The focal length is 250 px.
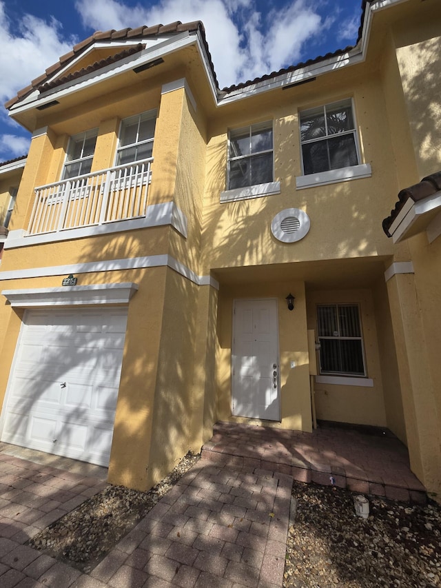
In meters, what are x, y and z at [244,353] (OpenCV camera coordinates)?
(0.55, 1.38, 5.70)

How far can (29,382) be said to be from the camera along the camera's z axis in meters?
4.59

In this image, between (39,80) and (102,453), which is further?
(39,80)

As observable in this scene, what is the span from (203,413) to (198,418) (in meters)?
0.11

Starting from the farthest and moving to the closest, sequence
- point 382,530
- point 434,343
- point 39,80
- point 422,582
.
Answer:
1. point 39,80
2. point 434,343
3. point 382,530
4. point 422,582

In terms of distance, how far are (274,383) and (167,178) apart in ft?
15.0

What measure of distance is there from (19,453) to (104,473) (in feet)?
5.80

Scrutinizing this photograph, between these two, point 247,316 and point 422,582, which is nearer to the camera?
point 422,582

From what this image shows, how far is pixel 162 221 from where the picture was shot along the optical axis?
4.06 meters

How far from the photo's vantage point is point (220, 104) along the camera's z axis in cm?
548

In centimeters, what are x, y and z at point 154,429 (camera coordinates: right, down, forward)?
(-91, 187, 341)

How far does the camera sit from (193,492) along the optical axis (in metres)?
3.28

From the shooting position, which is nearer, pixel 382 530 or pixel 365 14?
pixel 382 530

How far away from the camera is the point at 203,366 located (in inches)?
182

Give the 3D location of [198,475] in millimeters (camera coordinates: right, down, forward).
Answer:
(-330, 2680, 3654)

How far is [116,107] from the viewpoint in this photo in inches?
215

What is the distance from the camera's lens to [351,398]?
5445 mm

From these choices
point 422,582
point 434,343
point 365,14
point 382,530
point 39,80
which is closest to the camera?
point 422,582

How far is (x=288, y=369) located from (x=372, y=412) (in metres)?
2.00

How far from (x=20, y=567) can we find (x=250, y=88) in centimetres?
785

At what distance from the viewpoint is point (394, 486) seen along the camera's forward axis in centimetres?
321

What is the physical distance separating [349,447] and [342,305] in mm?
3014

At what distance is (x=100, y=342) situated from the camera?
4.18 m
